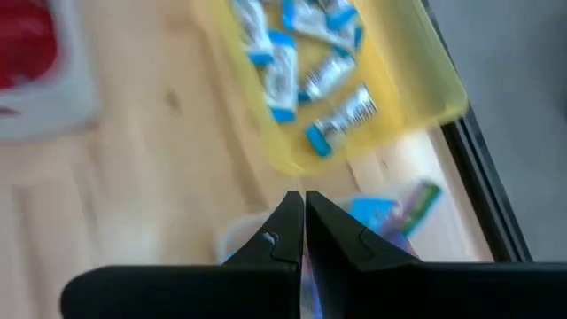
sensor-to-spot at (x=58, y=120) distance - 204 mm
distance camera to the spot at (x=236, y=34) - 270 mm
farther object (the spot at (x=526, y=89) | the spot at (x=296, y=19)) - The spot at (x=526, y=89)
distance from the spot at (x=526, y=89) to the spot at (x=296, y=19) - 1969 mm
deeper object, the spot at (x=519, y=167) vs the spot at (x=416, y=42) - The spot at (x=519, y=167)
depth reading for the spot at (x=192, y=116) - 259 mm
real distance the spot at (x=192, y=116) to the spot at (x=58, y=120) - 97 mm
